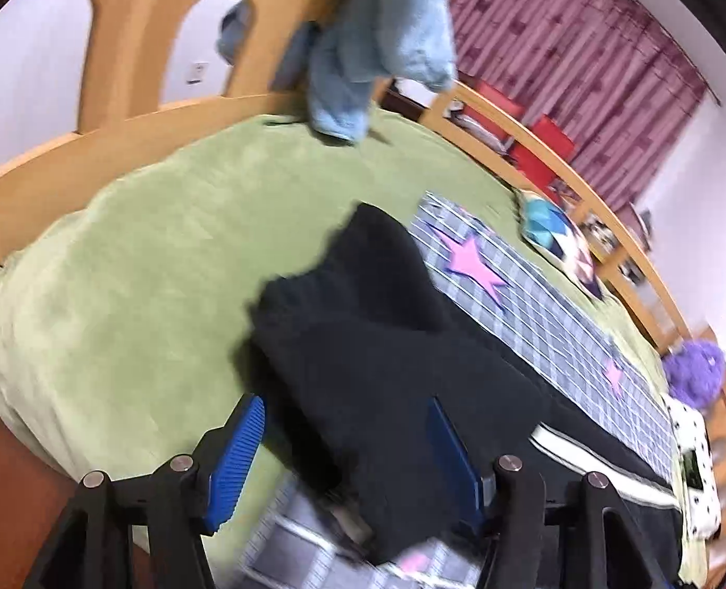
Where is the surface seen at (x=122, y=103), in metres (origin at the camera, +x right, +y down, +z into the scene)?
(-0.236, -0.202, 0.214)

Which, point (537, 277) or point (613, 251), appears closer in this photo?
point (537, 277)

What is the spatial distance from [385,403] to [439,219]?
41.5cm

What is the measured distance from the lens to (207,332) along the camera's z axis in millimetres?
197

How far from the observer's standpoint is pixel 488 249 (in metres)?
0.543

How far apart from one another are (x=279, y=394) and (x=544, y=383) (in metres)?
0.334

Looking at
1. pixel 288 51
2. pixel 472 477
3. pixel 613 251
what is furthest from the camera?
pixel 613 251

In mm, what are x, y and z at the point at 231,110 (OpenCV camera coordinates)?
(-193, -283, 402)

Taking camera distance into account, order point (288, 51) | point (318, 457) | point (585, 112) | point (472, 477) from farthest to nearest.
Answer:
1. point (585, 112)
2. point (288, 51)
3. point (318, 457)
4. point (472, 477)

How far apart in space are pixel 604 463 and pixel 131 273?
58.4cm

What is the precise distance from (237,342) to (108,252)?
0.401ft

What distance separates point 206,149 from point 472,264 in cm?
41.6

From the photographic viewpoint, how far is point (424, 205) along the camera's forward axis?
1.750 feet

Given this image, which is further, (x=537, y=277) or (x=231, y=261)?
(x=537, y=277)

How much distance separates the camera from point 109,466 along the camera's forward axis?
109 millimetres

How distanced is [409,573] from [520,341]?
0.344 m

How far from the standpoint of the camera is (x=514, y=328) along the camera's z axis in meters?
0.425

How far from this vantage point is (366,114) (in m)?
0.596

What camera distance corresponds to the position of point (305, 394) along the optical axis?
16.9 cm

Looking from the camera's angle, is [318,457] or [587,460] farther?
[587,460]

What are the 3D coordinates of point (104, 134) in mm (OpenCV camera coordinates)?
(-253, -169, 214)

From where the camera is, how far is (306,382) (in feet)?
0.569

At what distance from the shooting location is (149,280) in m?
0.192
